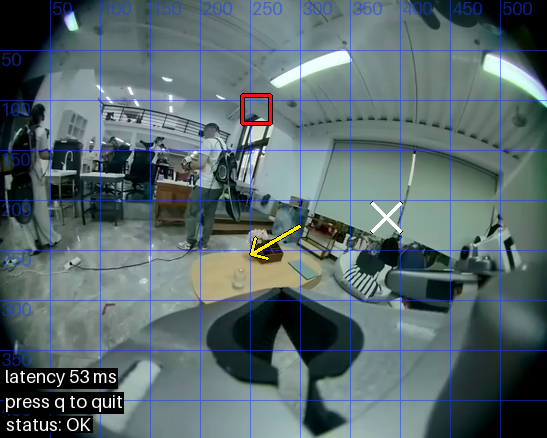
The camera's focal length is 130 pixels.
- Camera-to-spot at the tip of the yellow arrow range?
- 3.2ft
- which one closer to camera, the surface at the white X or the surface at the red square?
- the surface at the white X
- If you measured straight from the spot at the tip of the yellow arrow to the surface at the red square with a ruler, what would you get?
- 9.6ft
